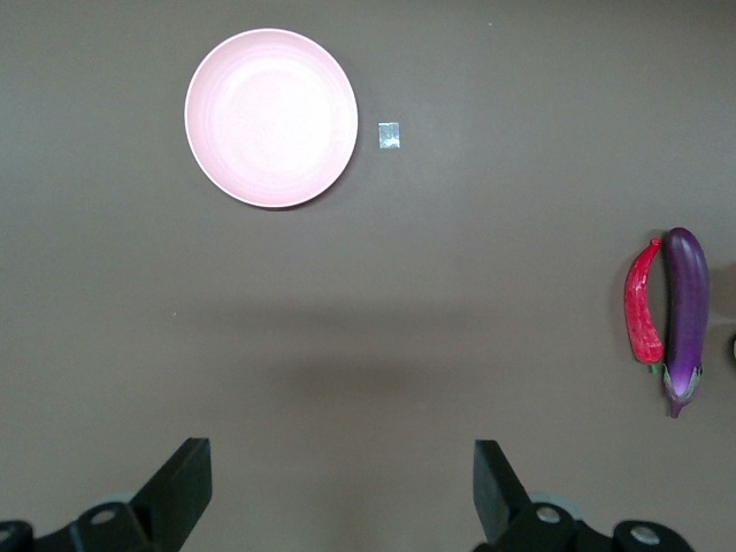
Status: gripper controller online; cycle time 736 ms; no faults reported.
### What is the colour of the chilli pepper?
Red.

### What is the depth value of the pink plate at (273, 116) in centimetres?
about 52.7cm

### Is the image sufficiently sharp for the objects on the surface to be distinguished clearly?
Yes, sufficiently sharp.

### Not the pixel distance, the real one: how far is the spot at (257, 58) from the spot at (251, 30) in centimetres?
about 3.7cm

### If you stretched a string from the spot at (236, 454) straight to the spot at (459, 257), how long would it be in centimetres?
about 39.4cm

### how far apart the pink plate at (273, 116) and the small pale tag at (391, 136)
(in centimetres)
about 14.3cm

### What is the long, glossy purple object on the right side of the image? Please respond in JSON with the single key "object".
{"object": "eggplant"}

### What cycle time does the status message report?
736 ms

